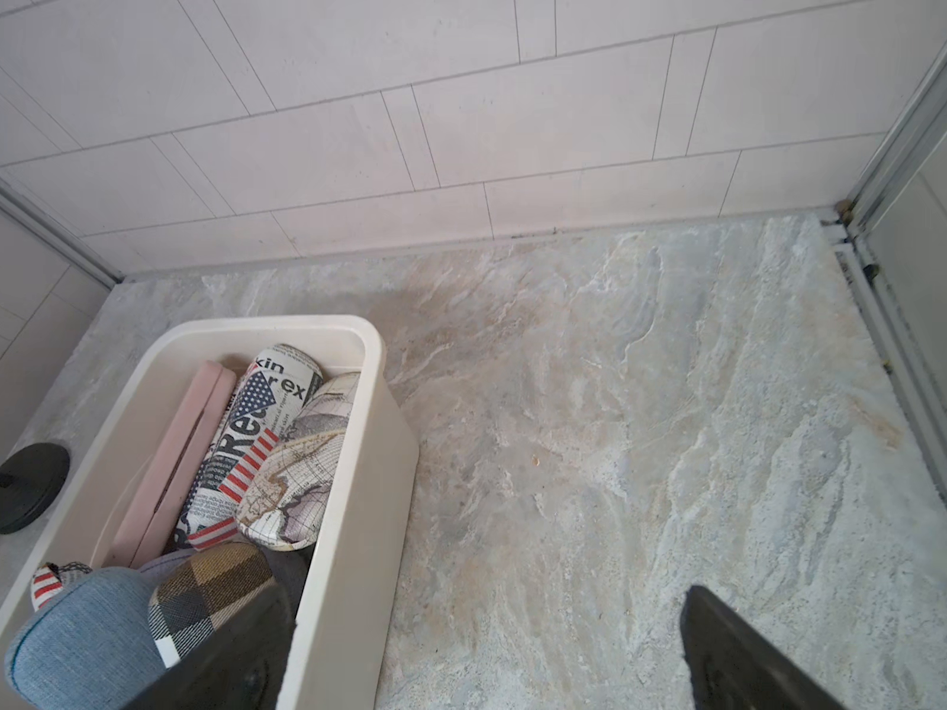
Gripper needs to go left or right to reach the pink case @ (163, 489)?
left
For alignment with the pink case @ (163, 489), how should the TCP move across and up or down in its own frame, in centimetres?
left: 25.9 centimetres / down: 13.3 centimetres
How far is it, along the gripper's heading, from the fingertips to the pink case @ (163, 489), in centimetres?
18.7 centimetres
